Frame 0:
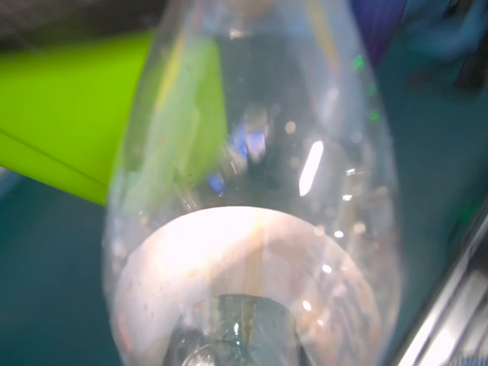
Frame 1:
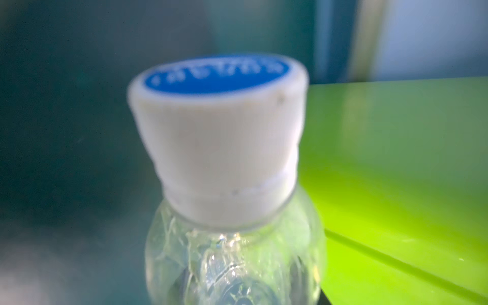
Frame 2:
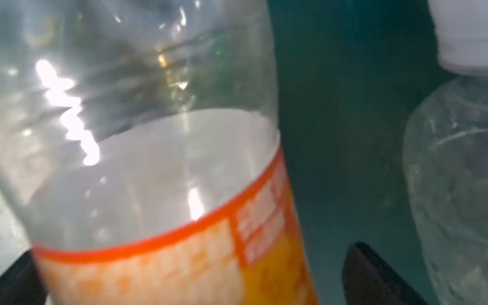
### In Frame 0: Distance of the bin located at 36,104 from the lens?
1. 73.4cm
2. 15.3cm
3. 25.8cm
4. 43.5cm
2. 15.3cm

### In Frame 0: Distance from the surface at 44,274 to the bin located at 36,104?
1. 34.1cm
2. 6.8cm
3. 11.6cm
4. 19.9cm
1. 34.1cm

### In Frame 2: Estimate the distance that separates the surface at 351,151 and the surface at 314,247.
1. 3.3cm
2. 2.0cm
1. 3.3cm

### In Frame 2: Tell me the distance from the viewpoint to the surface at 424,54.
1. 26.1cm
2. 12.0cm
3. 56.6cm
2. 12.0cm

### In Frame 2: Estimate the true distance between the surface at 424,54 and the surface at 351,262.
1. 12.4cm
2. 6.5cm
2. 6.5cm

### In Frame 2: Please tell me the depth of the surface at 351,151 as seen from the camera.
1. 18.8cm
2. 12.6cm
2. 12.6cm

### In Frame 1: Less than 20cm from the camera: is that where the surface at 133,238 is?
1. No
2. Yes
2. Yes

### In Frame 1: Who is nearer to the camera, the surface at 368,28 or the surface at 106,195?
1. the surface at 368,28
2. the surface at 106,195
2. the surface at 106,195

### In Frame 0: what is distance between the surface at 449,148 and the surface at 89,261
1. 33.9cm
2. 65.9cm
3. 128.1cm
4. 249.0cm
2. 65.9cm

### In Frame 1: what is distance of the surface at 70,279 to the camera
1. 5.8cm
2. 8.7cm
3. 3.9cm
2. 8.7cm

